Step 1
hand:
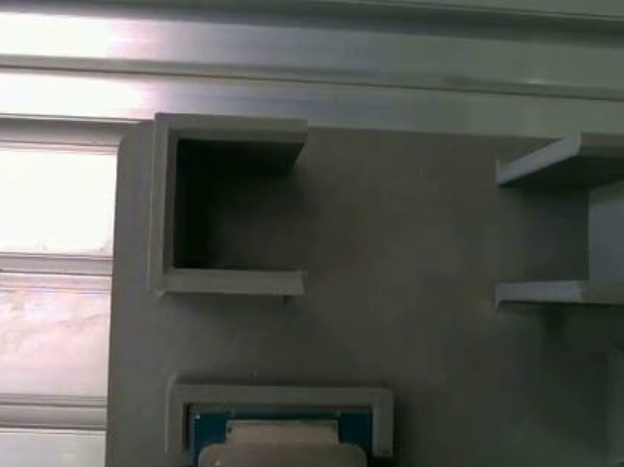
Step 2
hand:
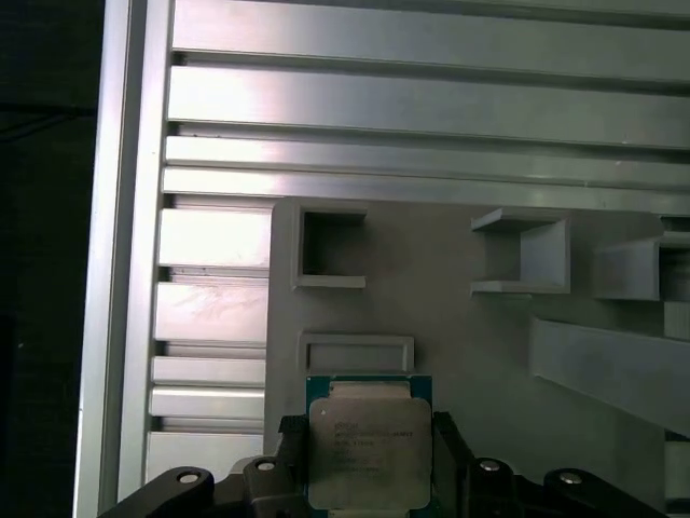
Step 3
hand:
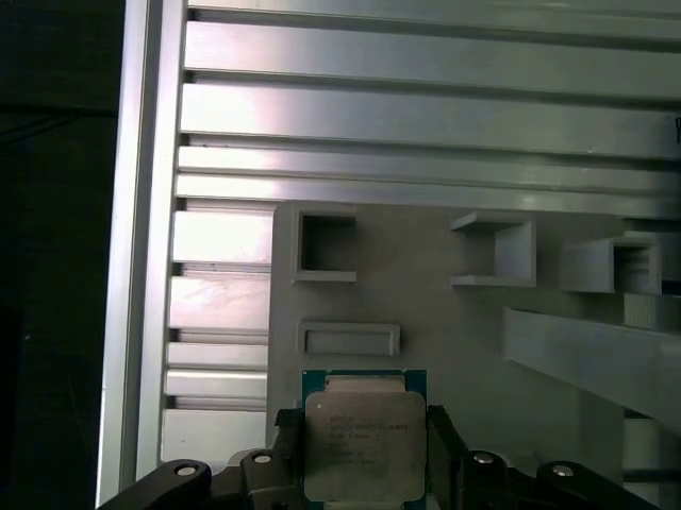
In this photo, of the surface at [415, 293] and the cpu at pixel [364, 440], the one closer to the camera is the cpu at pixel [364, 440].
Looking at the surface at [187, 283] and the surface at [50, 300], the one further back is the surface at [50, 300].
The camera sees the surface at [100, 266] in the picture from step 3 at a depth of forty-three inches.
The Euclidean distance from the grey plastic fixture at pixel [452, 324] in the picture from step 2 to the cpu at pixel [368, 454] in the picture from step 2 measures four inches.
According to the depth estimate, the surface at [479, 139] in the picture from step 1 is seven inches from the camera.
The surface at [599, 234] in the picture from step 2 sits nine inches from the camera.
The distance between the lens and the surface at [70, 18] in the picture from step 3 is forty-four inches.
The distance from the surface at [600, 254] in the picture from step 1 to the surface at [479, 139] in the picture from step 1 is two inches.
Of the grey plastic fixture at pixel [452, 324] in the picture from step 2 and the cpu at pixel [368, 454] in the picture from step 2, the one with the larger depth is the grey plastic fixture.
